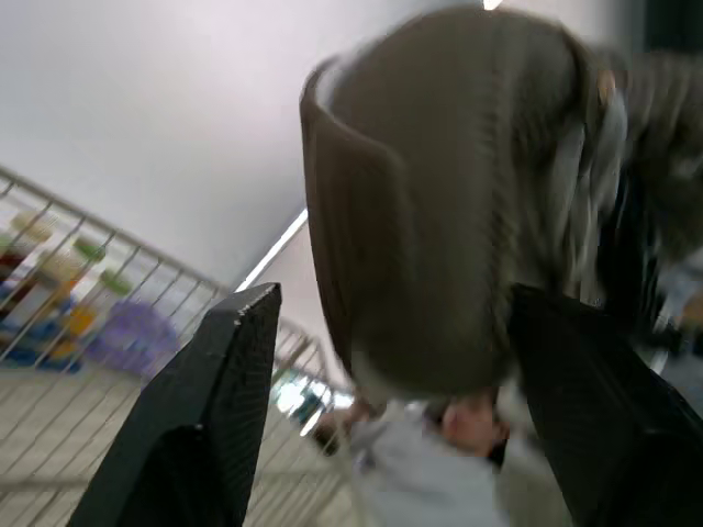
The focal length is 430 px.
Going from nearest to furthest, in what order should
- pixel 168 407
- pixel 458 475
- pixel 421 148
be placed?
pixel 168 407 < pixel 421 148 < pixel 458 475

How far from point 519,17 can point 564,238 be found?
0.173ft

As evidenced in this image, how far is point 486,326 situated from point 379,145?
0.04 metres

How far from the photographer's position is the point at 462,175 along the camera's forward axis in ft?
0.29

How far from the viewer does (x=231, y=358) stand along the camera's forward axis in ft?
0.23

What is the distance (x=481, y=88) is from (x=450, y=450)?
94.5 centimetres

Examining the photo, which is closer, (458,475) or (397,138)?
(397,138)

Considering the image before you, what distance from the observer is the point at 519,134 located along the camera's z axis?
0.10 meters

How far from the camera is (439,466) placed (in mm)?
918

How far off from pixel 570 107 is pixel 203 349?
9.7 centimetres

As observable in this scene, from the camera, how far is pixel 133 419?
0.204 ft

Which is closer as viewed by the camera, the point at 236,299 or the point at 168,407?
the point at 168,407

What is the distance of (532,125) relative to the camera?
0.10 meters

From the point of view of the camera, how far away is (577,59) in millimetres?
102

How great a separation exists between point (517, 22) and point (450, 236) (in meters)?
0.05

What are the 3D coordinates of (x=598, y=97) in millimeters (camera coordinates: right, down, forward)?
(59, -39, 103)

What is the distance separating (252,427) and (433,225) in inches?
2.05

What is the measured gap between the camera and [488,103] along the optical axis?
0.287 feet

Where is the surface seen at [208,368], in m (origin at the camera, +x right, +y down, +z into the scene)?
(-0.023, 0.017, 0.067)

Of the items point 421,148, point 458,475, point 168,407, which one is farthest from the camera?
point 458,475

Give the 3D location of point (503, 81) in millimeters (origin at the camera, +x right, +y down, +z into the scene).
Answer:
(31, -37, 89)

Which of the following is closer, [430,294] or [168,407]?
[168,407]

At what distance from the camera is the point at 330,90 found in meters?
0.10
